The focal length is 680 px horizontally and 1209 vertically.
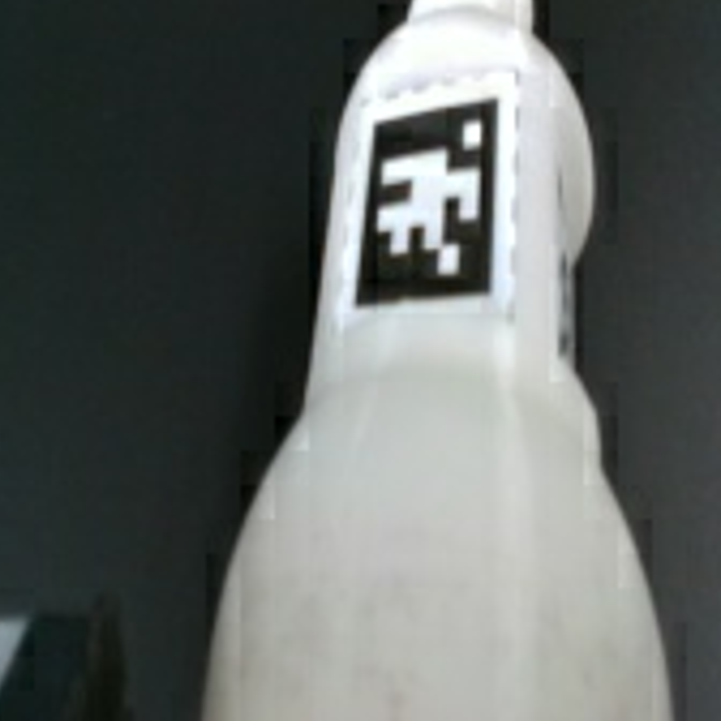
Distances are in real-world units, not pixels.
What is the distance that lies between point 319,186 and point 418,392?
0.237 ft

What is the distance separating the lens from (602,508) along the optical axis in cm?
7.9

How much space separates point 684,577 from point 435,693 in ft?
0.272

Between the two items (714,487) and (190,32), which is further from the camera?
(190,32)

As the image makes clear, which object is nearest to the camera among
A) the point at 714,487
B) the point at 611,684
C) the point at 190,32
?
the point at 611,684

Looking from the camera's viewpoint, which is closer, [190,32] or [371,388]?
[371,388]

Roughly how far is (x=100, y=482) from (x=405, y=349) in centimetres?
7.4

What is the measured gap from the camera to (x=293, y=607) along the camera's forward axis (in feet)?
0.239

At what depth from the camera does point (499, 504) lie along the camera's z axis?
73 mm

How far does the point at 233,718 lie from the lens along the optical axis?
76 millimetres

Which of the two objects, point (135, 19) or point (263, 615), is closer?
point (263, 615)

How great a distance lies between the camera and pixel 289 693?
0.071m

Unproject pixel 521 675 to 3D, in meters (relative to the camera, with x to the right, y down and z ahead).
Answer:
(0.016, 0.017, 0.067)

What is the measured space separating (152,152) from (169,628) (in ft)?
0.193

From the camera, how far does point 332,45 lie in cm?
15.6

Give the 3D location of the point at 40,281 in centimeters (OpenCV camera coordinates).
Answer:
(-6.6, -0.9, 14.3)

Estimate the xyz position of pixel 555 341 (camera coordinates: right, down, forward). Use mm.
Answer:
(26, -1, 91)

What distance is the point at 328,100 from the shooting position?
0.152 meters

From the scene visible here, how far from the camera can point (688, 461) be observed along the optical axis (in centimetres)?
13.3

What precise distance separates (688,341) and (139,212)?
0.383ft

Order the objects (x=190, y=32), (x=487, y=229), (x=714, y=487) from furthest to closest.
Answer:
(x=190, y=32)
(x=714, y=487)
(x=487, y=229)

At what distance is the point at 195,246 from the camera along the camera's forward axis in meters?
0.145
